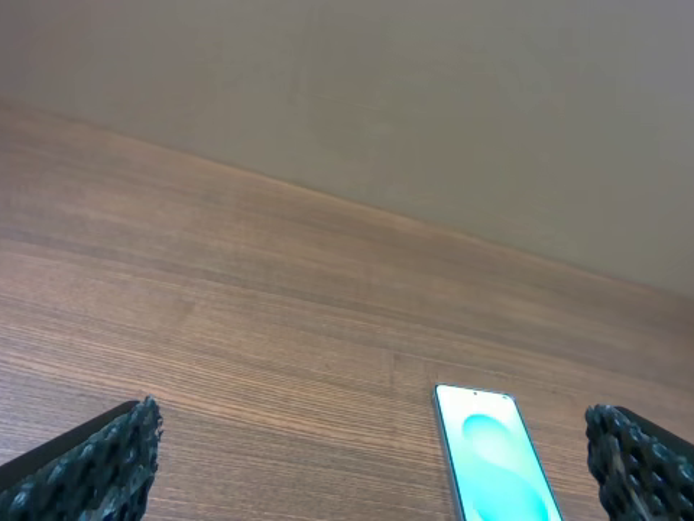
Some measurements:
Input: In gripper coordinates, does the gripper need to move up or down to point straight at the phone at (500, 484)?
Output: down
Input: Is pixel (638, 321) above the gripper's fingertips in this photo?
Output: yes
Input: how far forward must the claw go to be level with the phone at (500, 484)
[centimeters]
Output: 13.6 cm
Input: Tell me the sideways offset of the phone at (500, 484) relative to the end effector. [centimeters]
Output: right 7.8 cm
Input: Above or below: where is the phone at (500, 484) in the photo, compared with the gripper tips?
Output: below
